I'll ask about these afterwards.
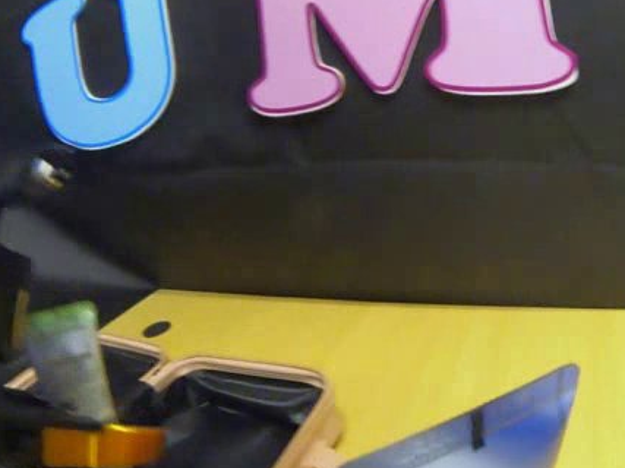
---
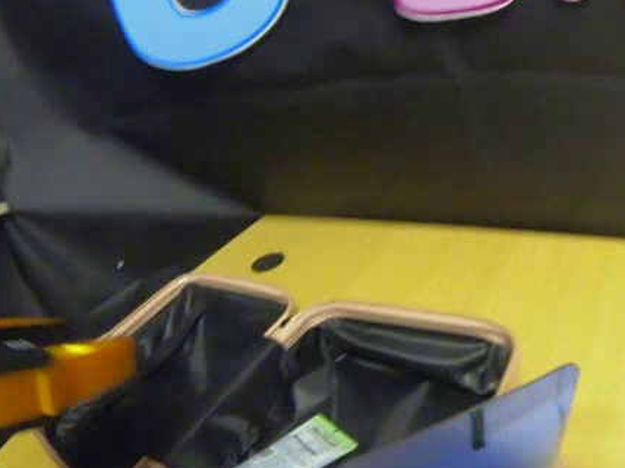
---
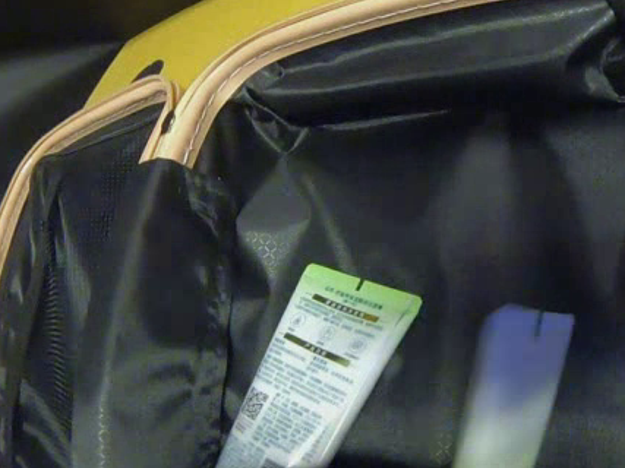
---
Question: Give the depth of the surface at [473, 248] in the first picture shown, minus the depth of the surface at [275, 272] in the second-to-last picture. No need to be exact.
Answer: -5 inches

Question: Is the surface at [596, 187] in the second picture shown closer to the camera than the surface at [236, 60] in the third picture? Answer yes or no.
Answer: no

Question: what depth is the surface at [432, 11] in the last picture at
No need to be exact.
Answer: 6 inches

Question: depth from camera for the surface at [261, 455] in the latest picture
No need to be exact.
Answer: 6 inches

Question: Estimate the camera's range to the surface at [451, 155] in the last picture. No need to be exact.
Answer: 7 inches

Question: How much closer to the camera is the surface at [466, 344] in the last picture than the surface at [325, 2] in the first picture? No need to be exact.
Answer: 12 inches

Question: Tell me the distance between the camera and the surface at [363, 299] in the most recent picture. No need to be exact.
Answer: 7 inches

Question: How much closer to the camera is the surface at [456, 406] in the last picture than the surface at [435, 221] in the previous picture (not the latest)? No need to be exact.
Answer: 19 inches

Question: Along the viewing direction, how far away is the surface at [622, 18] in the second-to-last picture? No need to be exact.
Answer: 12 inches

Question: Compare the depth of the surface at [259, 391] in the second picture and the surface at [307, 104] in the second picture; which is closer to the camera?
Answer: the surface at [259, 391] in the second picture

